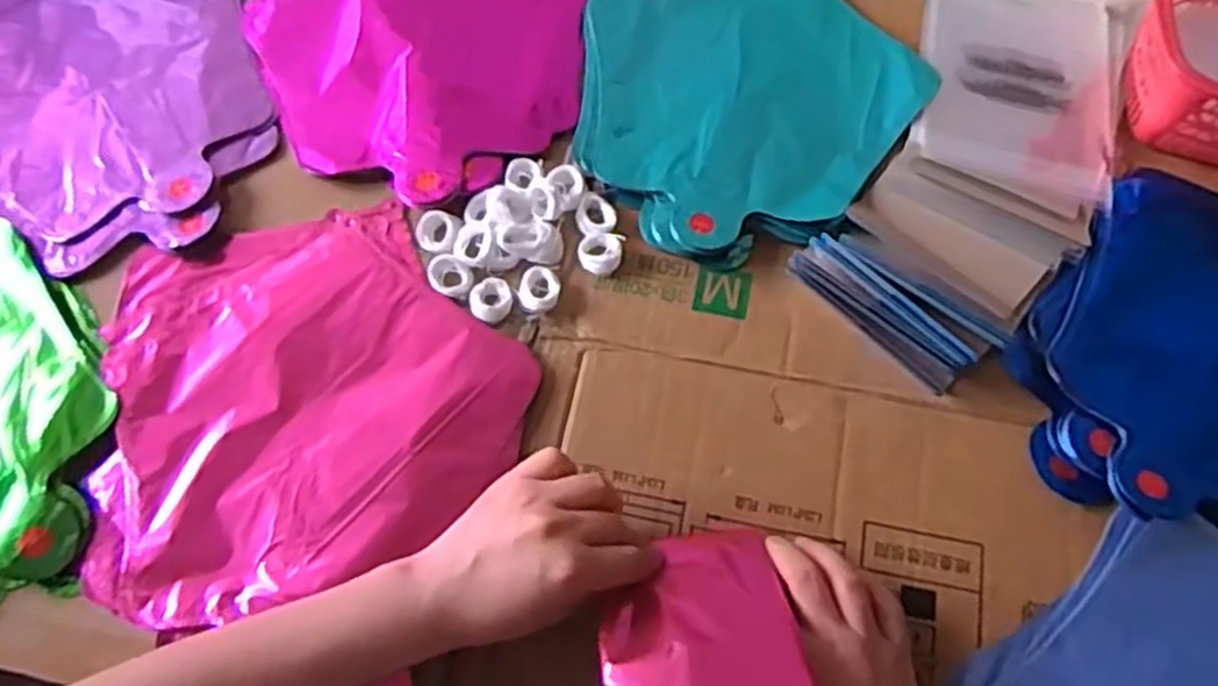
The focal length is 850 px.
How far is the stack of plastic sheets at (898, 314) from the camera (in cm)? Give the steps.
Opposite edges: (813, 237), (975, 365)
Actual span ≈ 12.1 cm
Span in pixels = √((975 - 813)² + (365 - 237)²) = 206 px
Depth = focal length × actual span / span in pixels = 850 × 12.1 / 206 = 49.9 cm
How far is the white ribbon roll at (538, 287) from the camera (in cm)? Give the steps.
Opposite edges: (538, 265), (538, 314)
Actual span ≈ 3.0 cm
Span in pixels = 314 - 265 = 49 px
Depth = focal length × actual span / span in pixels = 850 × 3.0 / 49 = 52.0 cm
